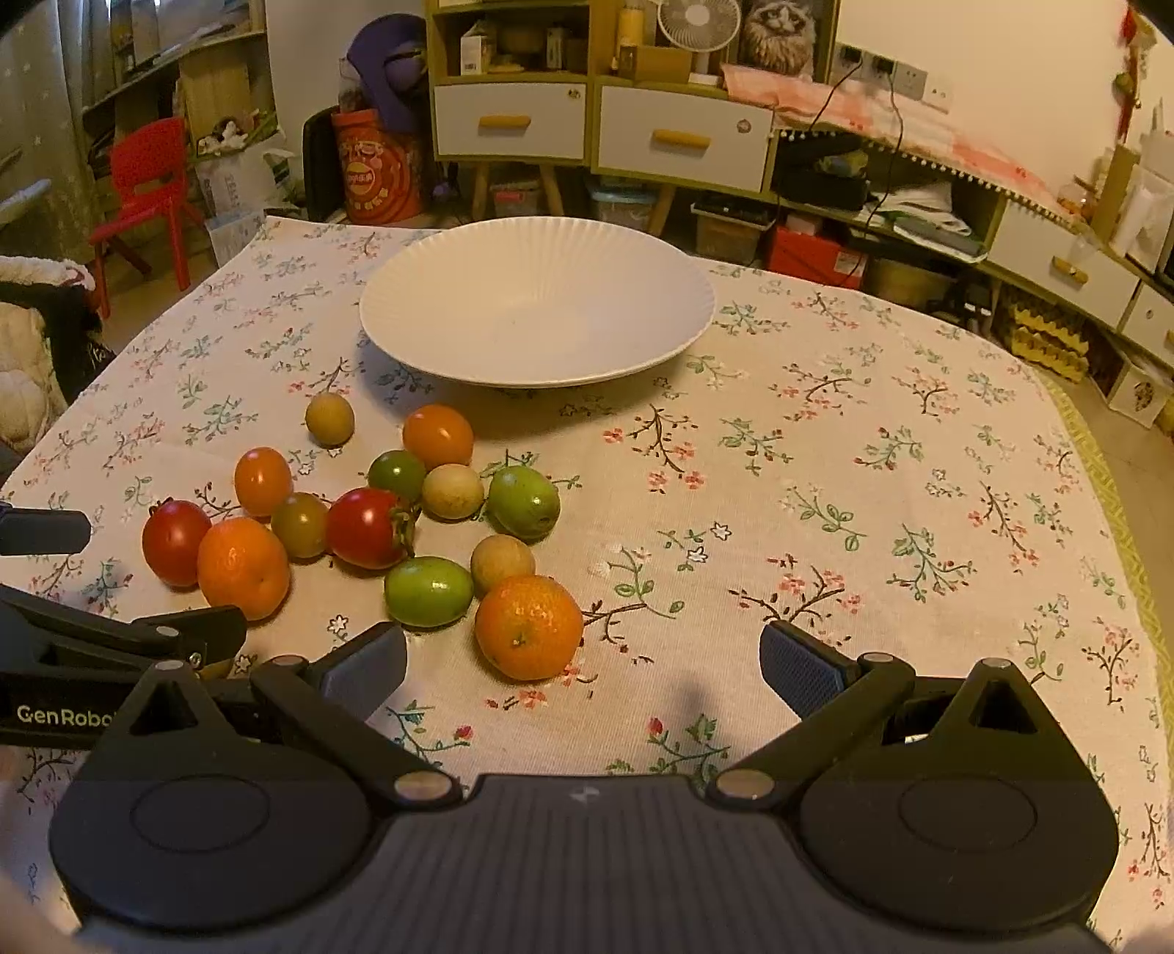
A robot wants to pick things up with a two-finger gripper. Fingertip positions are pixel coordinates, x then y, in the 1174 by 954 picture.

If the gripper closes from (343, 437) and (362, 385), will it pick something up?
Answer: No

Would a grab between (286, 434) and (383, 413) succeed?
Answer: No

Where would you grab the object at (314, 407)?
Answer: [[319, 461], [343, 392]]

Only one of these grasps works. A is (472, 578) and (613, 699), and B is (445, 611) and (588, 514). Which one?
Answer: A

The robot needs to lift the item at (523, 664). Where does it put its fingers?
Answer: [[449, 652], [608, 630]]

